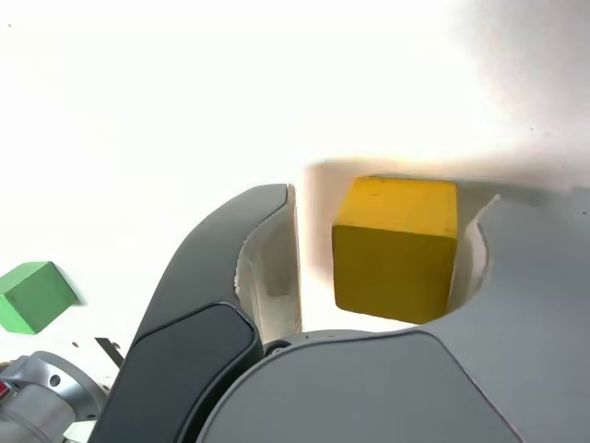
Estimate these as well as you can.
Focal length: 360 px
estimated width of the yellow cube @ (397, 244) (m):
0.038
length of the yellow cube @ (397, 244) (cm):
5.5
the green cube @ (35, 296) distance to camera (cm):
27.0
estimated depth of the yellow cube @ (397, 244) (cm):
11.3
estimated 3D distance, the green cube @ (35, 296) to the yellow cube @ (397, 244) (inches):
11.1
